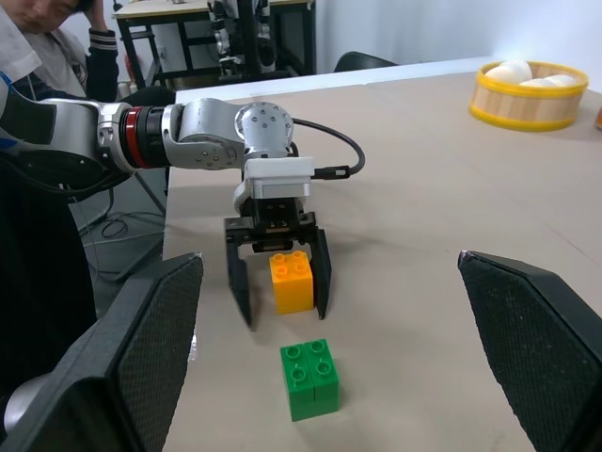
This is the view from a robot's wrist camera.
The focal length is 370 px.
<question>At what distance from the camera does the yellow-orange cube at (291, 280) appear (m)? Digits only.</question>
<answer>0.276</answer>
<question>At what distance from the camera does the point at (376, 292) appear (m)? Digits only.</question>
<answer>0.307</answer>
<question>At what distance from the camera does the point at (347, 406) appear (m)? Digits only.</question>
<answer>0.232</answer>
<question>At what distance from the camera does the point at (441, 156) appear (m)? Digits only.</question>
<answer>0.502</answer>
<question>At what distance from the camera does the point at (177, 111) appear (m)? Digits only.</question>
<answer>0.334</answer>
